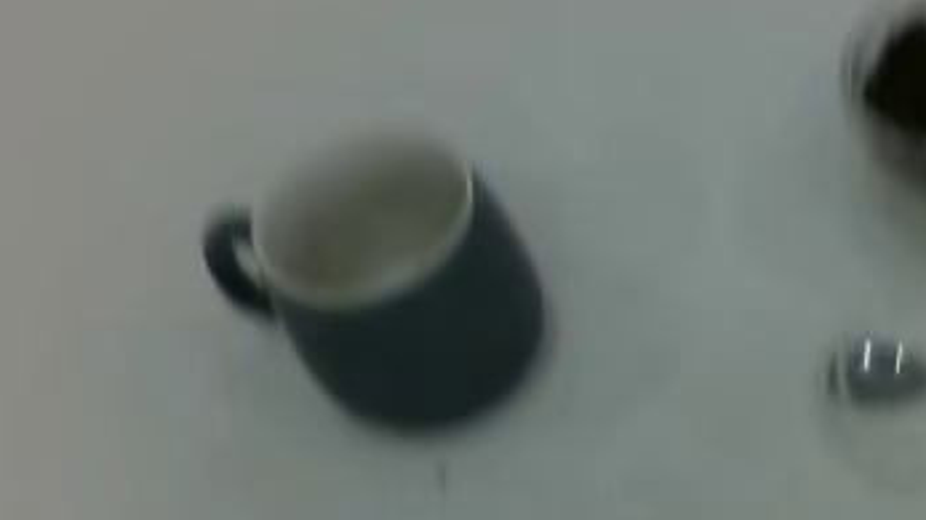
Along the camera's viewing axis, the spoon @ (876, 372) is 57.4 cm out.
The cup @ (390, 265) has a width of 8.8 cm.
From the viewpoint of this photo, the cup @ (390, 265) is 59.0 cm away.
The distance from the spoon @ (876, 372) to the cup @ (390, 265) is 17.9 cm.
